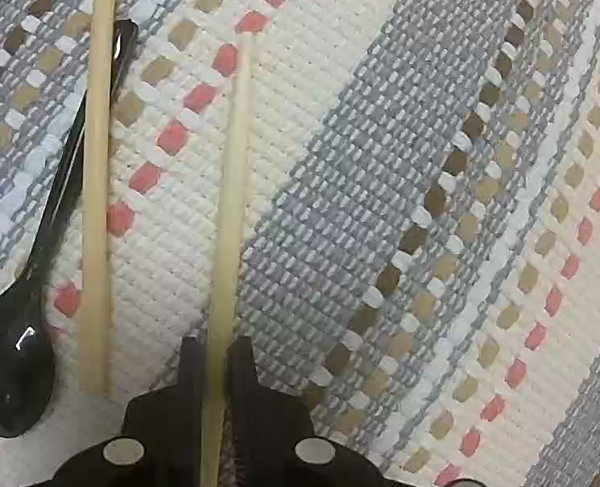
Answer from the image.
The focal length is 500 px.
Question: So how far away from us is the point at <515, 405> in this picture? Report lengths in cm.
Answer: 16.2 cm

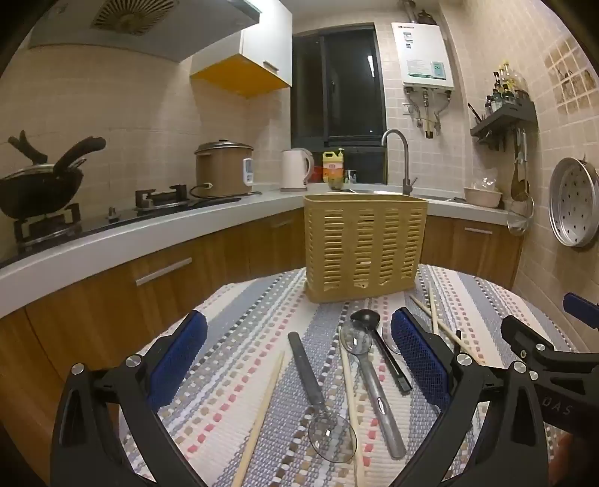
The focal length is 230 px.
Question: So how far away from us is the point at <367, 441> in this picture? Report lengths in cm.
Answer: 12.9 cm

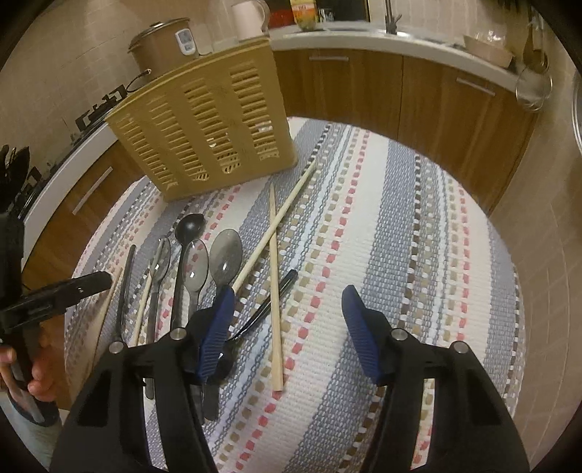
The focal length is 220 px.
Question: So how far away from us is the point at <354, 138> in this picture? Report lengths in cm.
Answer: 26.4 cm

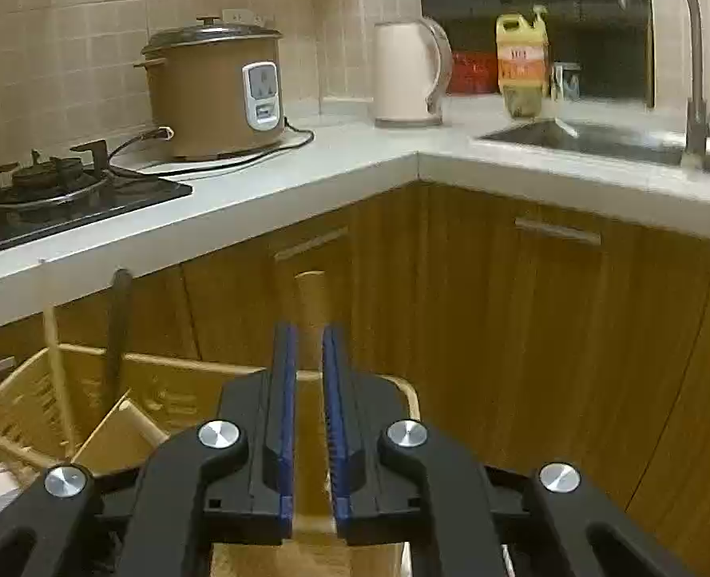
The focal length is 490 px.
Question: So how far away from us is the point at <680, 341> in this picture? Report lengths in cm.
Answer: 60.5 cm

